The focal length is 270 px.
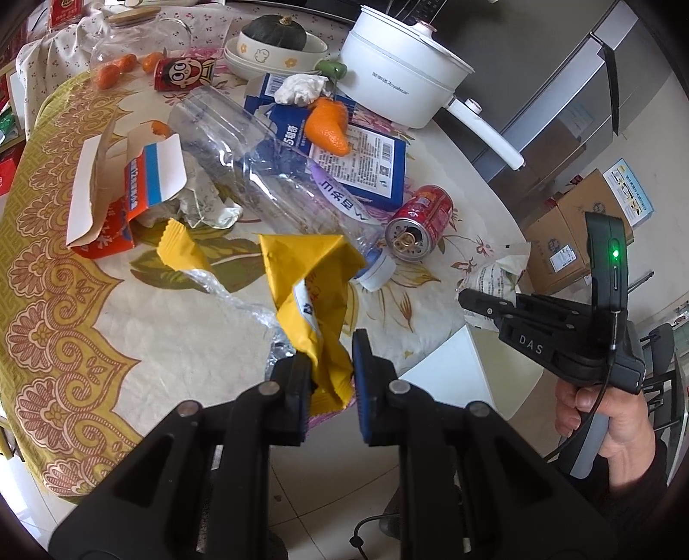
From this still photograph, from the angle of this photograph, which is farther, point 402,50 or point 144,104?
point 402,50

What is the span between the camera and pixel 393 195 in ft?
0.88

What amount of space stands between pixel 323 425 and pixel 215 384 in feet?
1.21

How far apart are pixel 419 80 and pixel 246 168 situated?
33.3cm

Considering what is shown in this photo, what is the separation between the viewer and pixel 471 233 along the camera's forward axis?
13.62 inches

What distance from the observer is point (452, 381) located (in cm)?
35.9

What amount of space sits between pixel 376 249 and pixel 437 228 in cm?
8.4

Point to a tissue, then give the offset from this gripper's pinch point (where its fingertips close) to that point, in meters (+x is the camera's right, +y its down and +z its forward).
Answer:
[301,88], offset (-0.032, -0.222, 0.092)

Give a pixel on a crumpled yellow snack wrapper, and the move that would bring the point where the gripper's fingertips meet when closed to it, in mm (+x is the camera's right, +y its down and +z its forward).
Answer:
[308,284], offset (-11, -29, -15)

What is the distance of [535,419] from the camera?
66.5 centimetres

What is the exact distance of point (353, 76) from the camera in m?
0.35

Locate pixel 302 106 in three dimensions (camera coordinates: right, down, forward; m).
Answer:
(-0.032, -0.175, 0.240)

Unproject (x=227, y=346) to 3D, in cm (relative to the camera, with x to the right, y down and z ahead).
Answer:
(-7.2, 5.1, 16.5)

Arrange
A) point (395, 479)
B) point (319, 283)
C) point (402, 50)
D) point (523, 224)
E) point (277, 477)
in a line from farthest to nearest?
point (523, 224), point (395, 479), point (277, 477), point (402, 50), point (319, 283)

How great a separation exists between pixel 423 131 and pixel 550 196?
111.6cm

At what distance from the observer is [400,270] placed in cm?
25.6

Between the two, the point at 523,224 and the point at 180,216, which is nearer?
the point at 180,216

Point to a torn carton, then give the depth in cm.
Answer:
[125,189], 14.6 cm

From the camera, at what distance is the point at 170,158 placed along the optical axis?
15.4 centimetres

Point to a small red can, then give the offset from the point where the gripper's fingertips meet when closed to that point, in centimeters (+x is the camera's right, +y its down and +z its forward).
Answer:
[183,73], offset (-19.6, -29.5, 10.1)

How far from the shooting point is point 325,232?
0.588ft
